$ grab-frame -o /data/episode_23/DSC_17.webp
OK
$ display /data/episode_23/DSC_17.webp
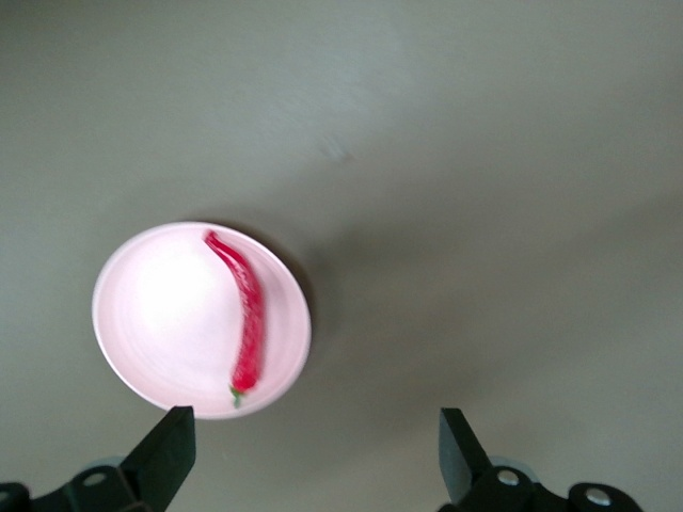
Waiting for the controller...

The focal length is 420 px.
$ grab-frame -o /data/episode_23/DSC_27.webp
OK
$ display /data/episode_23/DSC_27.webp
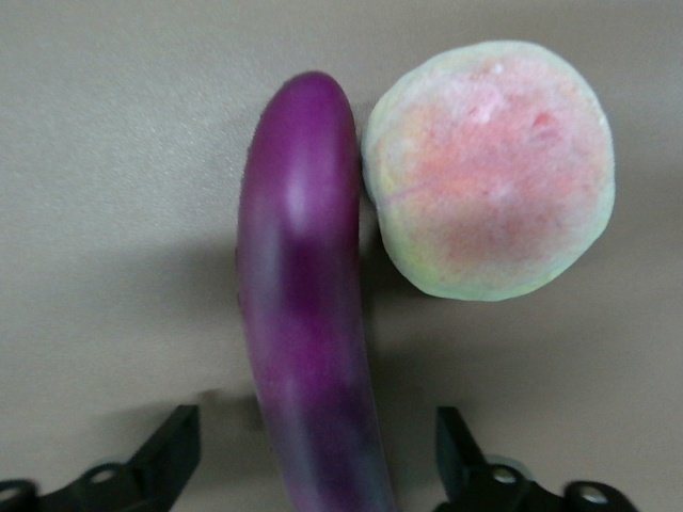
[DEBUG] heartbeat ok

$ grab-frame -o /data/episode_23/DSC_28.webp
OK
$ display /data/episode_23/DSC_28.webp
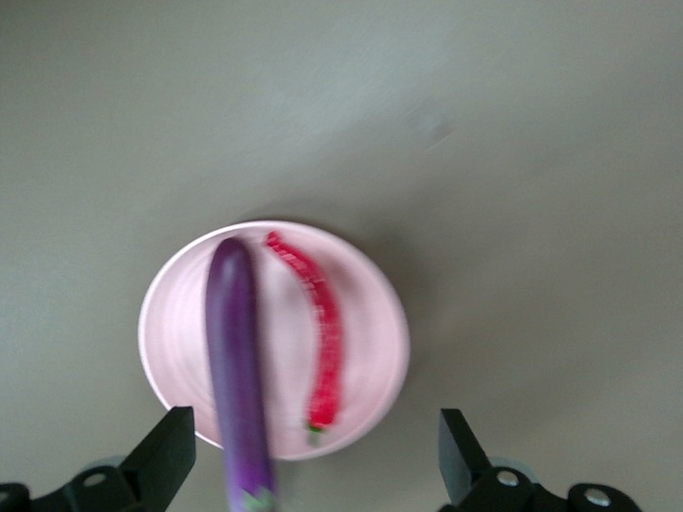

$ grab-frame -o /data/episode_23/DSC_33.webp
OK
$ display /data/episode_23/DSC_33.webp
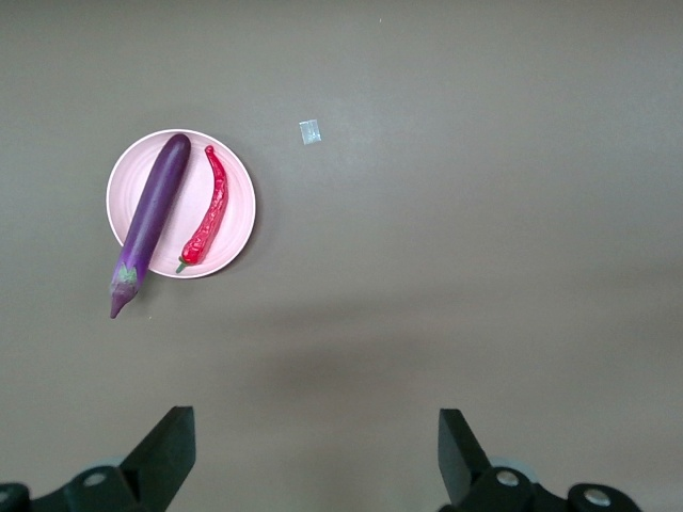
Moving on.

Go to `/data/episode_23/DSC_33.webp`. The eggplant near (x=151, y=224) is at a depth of 52.7 cm.
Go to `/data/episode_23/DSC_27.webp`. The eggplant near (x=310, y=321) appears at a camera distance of 12.4 cm.
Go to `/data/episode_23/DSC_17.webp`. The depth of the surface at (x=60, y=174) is 35.8 cm.
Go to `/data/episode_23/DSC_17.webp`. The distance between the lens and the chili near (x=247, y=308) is 38.2 cm.
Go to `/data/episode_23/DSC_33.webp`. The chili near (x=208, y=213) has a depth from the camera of 55.9 cm.
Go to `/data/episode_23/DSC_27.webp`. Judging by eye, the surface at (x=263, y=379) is 12.8 cm from the camera.
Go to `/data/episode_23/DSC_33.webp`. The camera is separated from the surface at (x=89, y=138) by 55.7 cm.
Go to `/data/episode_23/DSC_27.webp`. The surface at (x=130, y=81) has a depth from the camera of 13.8 cm.
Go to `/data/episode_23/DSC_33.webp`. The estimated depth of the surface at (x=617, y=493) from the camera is 9.5 cm.
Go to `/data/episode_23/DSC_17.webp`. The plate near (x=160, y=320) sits 39.2 cm from the camera.
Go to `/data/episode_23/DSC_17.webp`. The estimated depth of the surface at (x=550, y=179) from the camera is 37.2 cm.
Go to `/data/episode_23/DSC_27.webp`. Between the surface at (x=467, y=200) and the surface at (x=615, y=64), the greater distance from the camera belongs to the surface at (x=615, y=64).
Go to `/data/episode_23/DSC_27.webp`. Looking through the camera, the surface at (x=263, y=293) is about 12.1 cm away.
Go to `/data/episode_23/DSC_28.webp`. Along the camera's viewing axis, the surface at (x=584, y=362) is 33.5 cm out.
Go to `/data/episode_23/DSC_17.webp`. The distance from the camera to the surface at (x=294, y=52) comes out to 33.6 cm.
